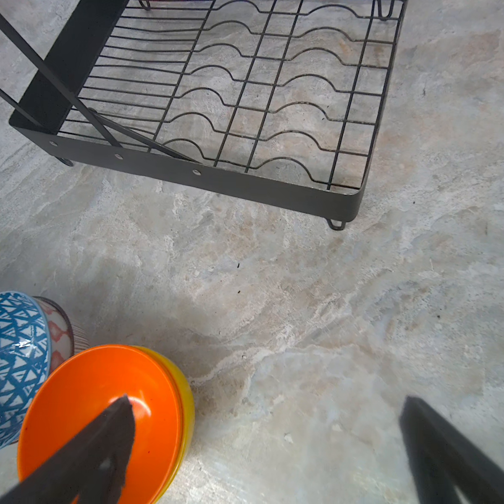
Q1. How far apart sideways are the gripper tips and the black dish rack at (227,97), and in what direction?
A1. 4.8 cm to the left.

Q2. What is the separation between the fingertips and the yellow bowl at (187,400)?
A2. 15.6 cm.

Q3. From the jaws, how far left or right is the plain orange bowl at (109,371)?
A3. 12.6 cm to the left.

Q4. How far up or down in the gripper frame must the TCP shift to be aligned with the black dish rack at (227,97)?
A4. 9.1 cm up.

